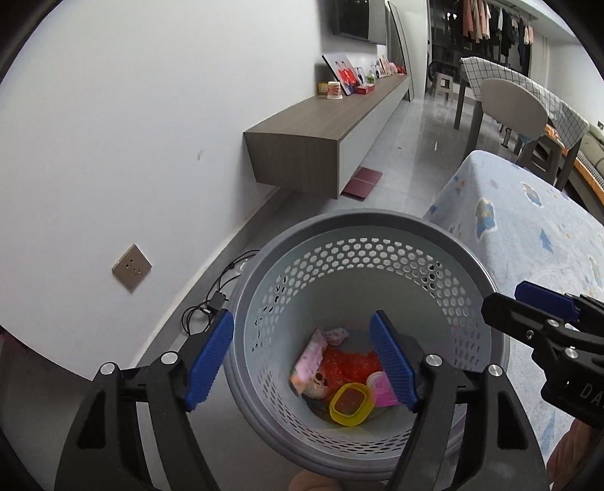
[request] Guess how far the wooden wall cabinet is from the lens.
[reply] 59.3 centimeters
